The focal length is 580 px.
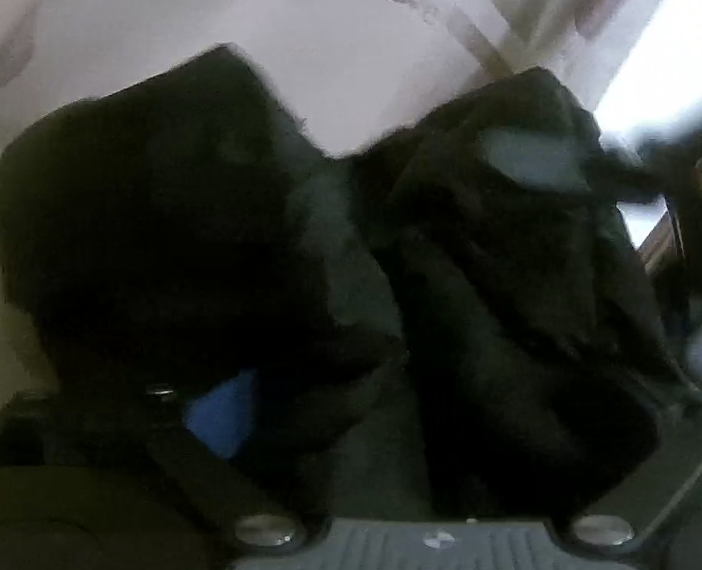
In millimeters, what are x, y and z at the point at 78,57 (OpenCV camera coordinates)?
(-200, -153, 358)

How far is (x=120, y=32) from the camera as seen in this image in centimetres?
36.5

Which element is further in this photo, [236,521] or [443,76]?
[443,76]

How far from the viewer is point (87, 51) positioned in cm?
36.1

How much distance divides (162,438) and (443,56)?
531 millimetres

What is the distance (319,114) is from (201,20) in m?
0.154

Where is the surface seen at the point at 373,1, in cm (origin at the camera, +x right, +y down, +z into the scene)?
(1.4, -24.7, 46.7)

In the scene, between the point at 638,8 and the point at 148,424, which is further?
the point at 638,8

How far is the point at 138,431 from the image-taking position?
8.7 centimetres

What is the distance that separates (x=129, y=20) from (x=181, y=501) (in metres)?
0.386

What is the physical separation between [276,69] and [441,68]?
178 mm

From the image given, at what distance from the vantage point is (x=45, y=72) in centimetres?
34.9

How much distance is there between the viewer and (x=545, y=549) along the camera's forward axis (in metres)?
0.058

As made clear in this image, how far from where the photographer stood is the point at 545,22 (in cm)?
53.4

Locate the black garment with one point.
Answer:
[305, 267]

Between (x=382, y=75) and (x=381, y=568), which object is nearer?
(x=381, y=568)

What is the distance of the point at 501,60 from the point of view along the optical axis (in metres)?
0.565

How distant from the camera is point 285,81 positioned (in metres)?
0.481
